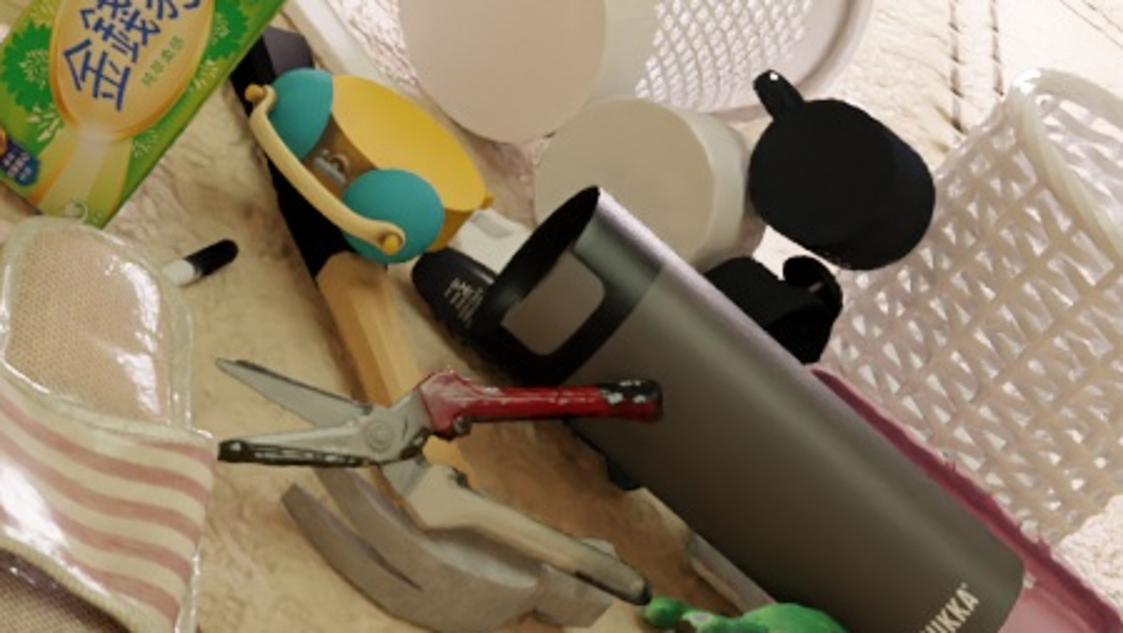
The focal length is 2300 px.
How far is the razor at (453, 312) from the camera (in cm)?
102.3
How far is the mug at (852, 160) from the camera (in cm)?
111.3
